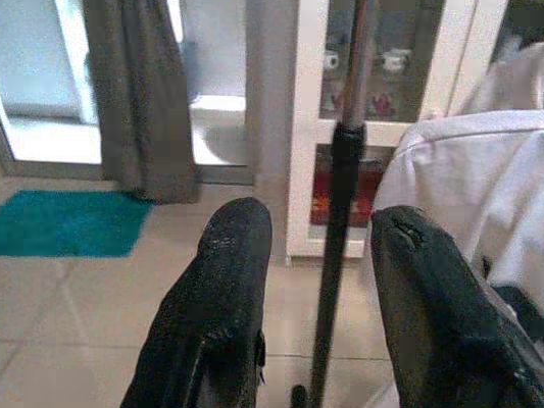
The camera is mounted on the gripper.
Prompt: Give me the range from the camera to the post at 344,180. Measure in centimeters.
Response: About 37.0 cm

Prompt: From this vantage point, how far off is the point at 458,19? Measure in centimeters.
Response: About 80.8 cm

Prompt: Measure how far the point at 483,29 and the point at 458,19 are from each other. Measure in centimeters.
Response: About 5.7 cm

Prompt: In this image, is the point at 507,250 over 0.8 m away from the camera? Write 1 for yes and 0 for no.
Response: 0

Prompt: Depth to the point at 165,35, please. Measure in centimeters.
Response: About 105.9 cm

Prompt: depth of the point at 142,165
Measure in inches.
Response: About 48.5 in

